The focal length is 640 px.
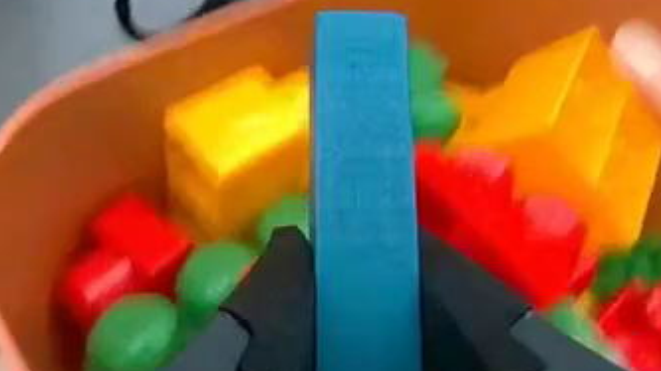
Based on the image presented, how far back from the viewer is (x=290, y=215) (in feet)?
0.727

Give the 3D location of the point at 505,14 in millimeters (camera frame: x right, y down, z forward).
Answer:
(80, -79, 300)

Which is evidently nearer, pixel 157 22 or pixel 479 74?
pixel 479 74

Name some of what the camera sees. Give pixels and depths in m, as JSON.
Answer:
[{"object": "thin blue block", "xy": [360, 233], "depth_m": 0.086}]

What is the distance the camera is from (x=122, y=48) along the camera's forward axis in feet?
4.490

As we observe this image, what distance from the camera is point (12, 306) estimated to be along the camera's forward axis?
16.3 cm

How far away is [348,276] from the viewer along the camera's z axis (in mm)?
83

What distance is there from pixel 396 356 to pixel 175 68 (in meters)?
0.144

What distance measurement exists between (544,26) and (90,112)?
212 mm

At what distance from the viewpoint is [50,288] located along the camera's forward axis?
0.645 feet

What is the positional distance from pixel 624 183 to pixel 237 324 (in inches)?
9.06

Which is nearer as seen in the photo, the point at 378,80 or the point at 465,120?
the point at 378,80

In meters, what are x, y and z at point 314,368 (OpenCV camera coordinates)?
(-0.002, 0.022, 0.078)

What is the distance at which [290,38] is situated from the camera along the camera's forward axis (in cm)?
22.8

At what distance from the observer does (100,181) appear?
20.4 centimetres

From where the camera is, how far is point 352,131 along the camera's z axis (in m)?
0.091

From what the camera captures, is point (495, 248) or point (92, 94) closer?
point (92, 94)
